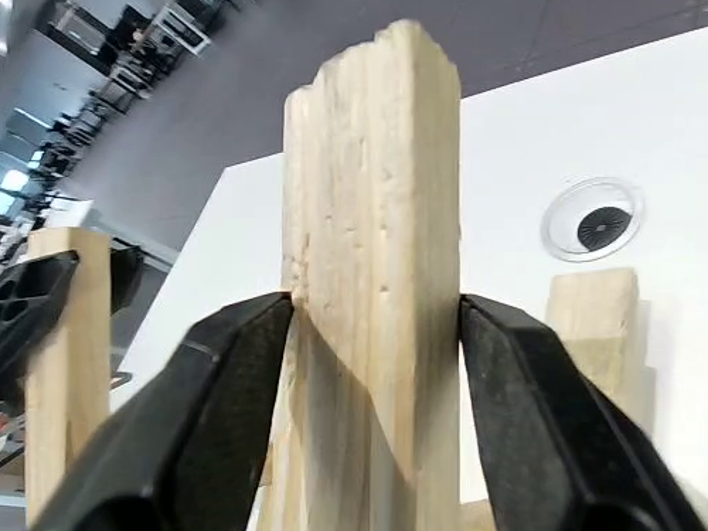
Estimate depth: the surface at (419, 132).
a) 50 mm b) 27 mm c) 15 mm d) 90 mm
d

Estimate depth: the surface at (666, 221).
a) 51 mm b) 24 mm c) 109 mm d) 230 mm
d

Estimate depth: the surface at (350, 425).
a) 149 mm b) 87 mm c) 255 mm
b

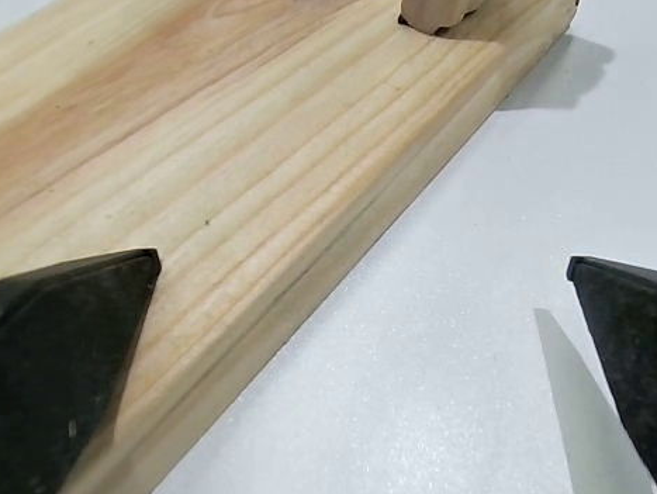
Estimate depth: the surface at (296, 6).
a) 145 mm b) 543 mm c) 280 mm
a

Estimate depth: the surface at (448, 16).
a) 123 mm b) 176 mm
a

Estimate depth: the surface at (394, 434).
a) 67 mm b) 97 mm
b

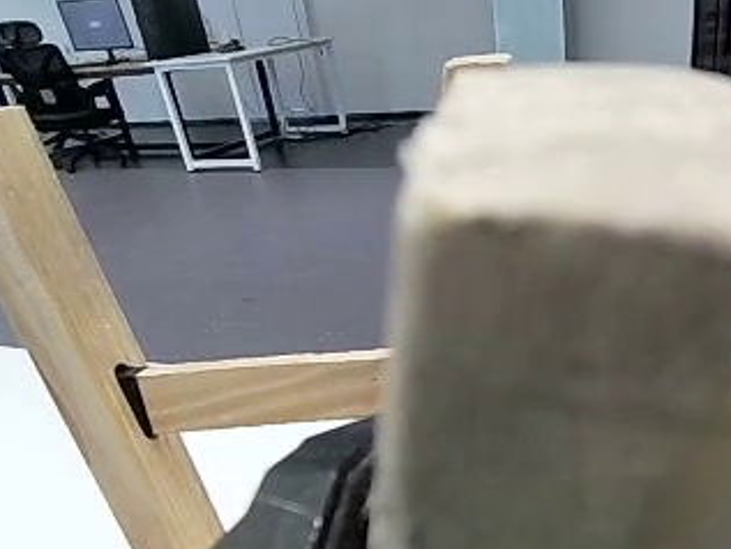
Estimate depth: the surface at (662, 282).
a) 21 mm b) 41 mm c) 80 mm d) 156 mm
b

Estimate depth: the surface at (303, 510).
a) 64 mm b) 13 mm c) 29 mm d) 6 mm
a

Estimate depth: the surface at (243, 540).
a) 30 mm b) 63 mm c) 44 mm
b

